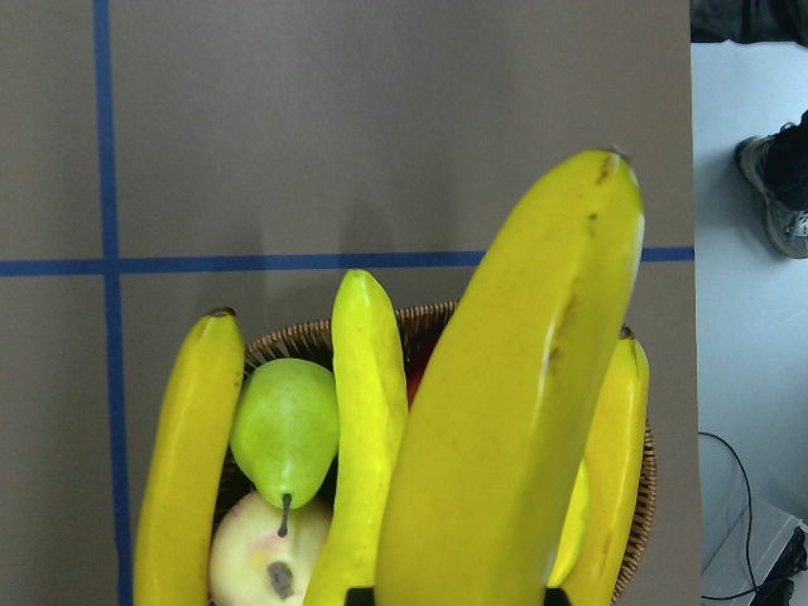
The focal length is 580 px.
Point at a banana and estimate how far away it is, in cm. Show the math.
Pixel: (200, 398)
Edge pixels: (153, 452), (222, 463)
Span in the image = √((222 - 153)² + (463 - 452)²) = 70 px
Real span ≈ 3.6 cm
Distance from the camera = focal length · real span / span in the image = 580 · 3.6 / 70 = 29.8 cm
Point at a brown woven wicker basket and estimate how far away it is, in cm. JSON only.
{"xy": [307, 340], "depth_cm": 36.1}
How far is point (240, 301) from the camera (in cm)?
39.0
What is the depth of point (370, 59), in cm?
39.6
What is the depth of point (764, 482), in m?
1.309
